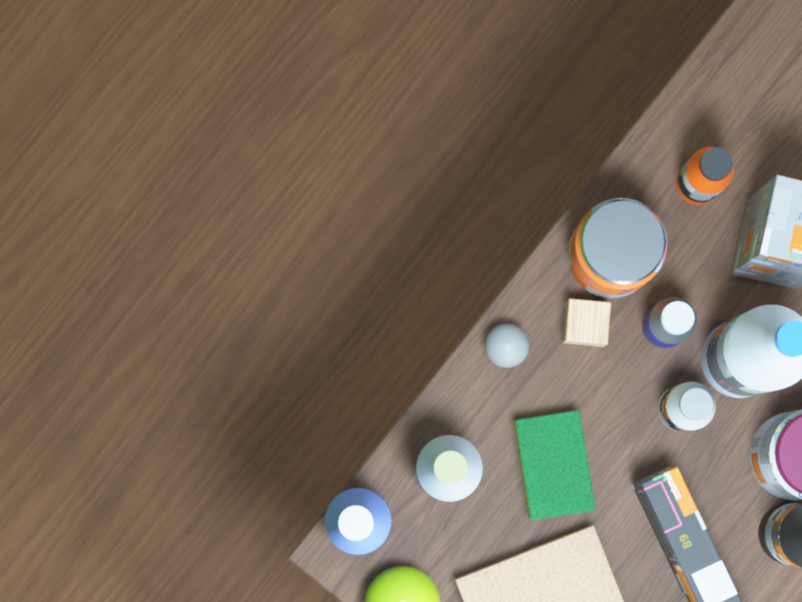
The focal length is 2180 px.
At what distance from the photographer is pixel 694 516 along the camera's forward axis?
2.04m

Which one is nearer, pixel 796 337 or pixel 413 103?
pixel 796 337

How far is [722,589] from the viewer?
2029mm

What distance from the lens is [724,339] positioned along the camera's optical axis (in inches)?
78.24

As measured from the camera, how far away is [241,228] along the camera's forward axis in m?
2.82

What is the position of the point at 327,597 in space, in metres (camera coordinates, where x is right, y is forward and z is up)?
(-0.093, 2.782, -0.378)

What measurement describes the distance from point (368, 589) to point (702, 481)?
0.34m

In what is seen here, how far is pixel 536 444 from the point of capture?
209.8 cm

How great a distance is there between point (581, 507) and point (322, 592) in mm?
761

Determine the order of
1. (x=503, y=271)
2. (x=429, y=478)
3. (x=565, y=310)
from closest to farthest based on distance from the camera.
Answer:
(x=429, y=478) → (x=565, y=310) → (x=503, y=271)

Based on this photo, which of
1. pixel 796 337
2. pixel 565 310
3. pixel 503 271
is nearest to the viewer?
pixel 796 337

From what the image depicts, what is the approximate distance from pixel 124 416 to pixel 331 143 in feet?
1.45

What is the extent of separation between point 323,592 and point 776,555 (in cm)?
86.4

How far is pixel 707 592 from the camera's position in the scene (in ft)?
6.66

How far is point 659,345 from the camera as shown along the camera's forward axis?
211.3 cm

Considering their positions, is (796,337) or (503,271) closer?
(796,337)

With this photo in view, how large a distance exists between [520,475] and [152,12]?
1.00 metres

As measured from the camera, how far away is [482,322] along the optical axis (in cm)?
214.0

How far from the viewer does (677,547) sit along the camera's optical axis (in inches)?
80.02

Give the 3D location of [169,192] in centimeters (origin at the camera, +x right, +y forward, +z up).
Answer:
(-29.9, 282.5, 14.0)

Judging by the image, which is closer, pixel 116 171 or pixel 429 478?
pixel 429 478

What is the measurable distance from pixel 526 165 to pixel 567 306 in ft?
2.41

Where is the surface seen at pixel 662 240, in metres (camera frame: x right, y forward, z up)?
(0.242, 2.026, 0.056)
